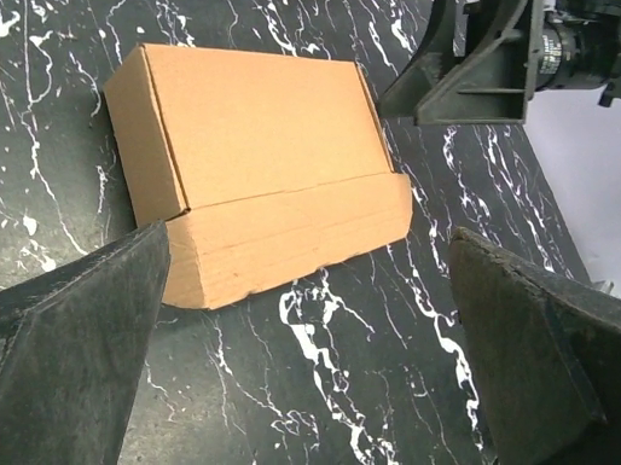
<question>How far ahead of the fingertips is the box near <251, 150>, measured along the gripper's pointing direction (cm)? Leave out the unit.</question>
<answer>10.3</answer>
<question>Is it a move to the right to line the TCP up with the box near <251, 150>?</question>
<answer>No</answer>
